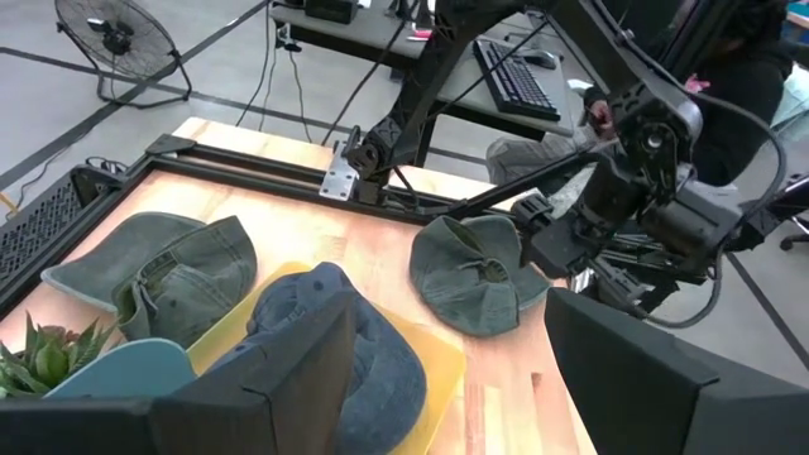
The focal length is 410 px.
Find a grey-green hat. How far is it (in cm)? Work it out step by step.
Location: (473, 283)
Edge pixels: (440, 217), (509, 330)
Span in the image = sqrt((509 - 440)^2 + (330 - 217)^2) = 132 px
Physical span ≈ 19.2 cm
Distance from the camera = focal length * physical span / span in the image = 410 * 19.2 / 132 = 59.6 cm
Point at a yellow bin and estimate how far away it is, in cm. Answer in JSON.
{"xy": [443, 358], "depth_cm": 47.8}
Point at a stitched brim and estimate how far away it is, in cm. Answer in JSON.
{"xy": [89, 277], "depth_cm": 49.0}
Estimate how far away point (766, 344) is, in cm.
197.5
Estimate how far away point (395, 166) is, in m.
0.650
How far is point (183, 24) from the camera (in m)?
3.311
